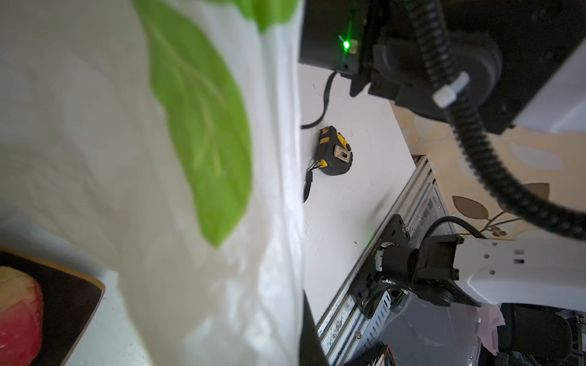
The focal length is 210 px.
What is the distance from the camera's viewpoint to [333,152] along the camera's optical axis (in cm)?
31.8

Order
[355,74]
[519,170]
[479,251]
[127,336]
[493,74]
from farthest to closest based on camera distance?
[519,170], [479,251], [127,336], [355,74], [493,74]

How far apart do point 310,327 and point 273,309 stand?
0.016 m

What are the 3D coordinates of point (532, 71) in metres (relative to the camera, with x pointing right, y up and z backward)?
(0.101, 0.044, -0.086)

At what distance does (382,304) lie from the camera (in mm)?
394

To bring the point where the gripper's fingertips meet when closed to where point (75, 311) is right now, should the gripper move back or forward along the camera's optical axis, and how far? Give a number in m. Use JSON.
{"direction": "forward", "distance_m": 0.067}

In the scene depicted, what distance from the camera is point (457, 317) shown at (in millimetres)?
559

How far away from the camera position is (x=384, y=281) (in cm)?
38.2

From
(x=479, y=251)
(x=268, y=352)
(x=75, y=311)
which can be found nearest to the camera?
(x=268, y=352)

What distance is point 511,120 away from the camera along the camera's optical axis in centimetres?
10.2

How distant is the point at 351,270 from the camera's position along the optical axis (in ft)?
1.188

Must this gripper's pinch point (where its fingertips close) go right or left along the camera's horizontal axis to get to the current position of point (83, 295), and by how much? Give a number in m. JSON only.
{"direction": "left", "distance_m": 0.167}

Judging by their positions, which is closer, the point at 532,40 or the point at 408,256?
the point at 532,40

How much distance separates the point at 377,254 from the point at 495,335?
0.590m

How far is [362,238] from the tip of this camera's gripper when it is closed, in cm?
32.3

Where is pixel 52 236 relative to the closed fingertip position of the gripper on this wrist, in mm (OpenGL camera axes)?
(-201, 8, -78)

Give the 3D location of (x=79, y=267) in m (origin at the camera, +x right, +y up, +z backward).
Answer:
(-0.186, -0.069, -0.179)

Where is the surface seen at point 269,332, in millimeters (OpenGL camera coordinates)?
(-8, -46, -67)

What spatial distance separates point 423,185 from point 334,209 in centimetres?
32.5

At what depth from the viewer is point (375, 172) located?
425 mm

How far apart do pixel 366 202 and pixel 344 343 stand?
0.748 feet

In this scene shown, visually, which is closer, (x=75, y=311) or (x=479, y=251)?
(x=75, y=311)

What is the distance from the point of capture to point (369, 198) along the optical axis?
1.330 feet

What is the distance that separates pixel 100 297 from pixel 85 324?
20 millimetres

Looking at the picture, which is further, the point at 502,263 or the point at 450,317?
the point at 450,317

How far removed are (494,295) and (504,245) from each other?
53 millimetres

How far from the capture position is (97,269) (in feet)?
0.605
